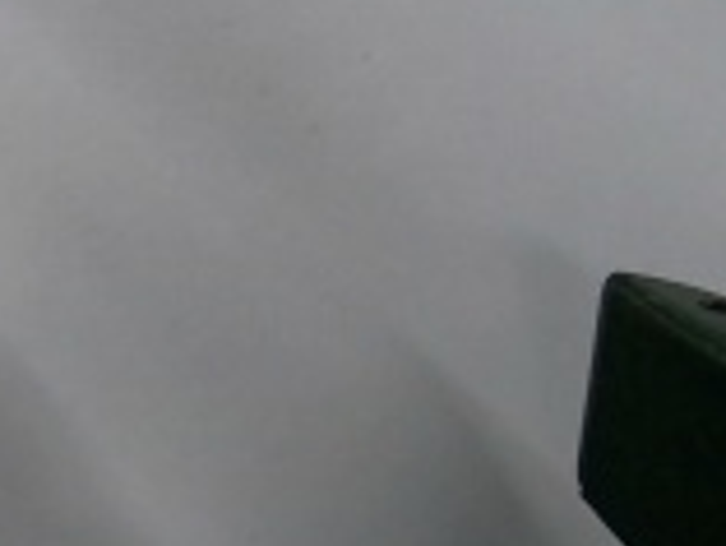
**How far is the spot at (390, 94) from where the picture was taken?
[A] 130 millimetres [B] 63 millimetres [C] 31 millimetres [D] 15 millimetres**
[A] 130 millimetres

**What's the camera's distance to the spot at (566, 57)?
[A] 138 millimetres [B] 94 millimetres [C] 65 millimetres**
[A] 138 millimetres

**Less than 66 millimetres between the lens and the spot at (557, 340)?
[A] No [B] Yes**
[A] No

